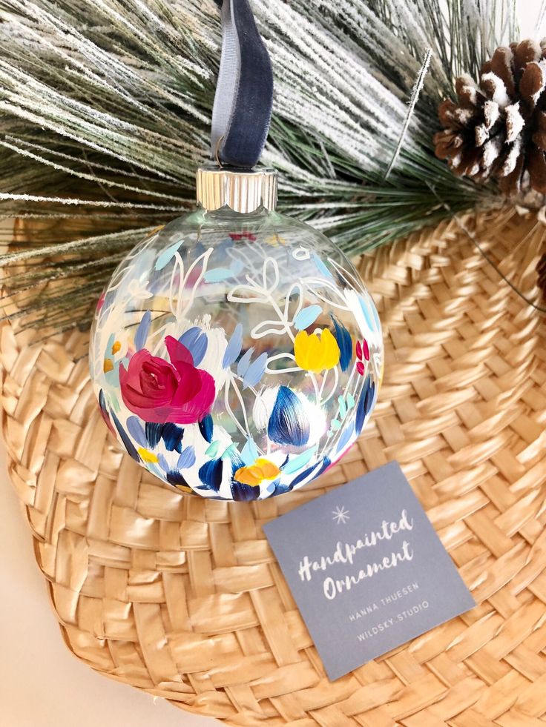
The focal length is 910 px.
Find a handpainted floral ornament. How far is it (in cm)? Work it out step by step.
Location: (235, 347)
Edge pixels: (232, 173), (238, 499)
Apparent size = √((238 - 232)² + (499 - 173)²) = 326 px
Real size ≈ 8.6 cm
Distance from the camera = focal length × real size / apparent size = 910 × 8.6 / 326 = 24.0 cm
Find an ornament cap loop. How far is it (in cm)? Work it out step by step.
Location: (236, 188)
Edge pixels: (196, 187), (276, 190)
Apparent size = √((276 - 196)² + (190 - 187)²) = 80 px
Real size ≈ 2.1 cm
Distance from the camera = focal length × real size / apparent size = 910 × 2.1 / 80 = 23.9 cm
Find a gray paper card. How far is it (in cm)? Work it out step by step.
Location: (366, 568)
Edge pixels: (333, 491), (398, 645)
Apparent size = √((398 - 333)² + (645 - 491)²) = 167 px
Real size ≈ 5.2 cm
Distance from the camera = focal length × real size / apparent size = 910 × 5.2 / 167 = 28.3 cm
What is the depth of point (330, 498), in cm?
29.7
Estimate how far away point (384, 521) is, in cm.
29.5
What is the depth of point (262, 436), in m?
0.238
